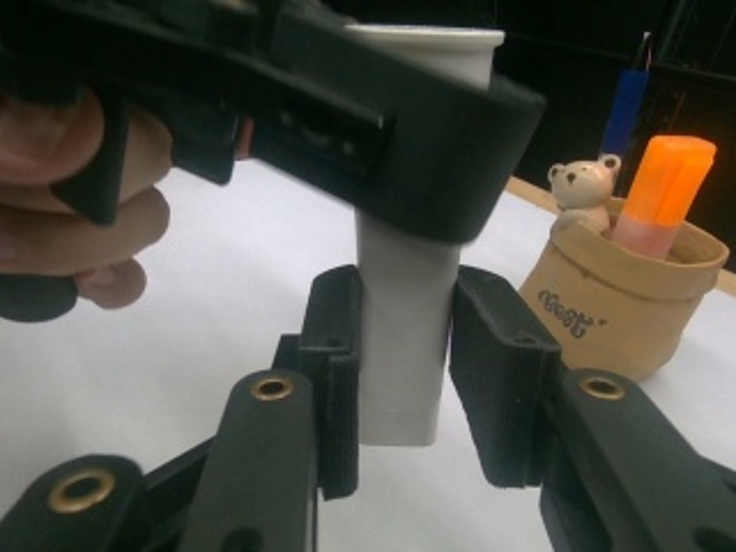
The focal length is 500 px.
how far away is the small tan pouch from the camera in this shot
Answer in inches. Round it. ~9 inches
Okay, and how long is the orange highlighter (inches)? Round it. ~2 inches
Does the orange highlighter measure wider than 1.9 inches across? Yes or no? no
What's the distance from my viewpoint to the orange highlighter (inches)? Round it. ~8 inches
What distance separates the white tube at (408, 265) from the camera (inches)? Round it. ~4 inches
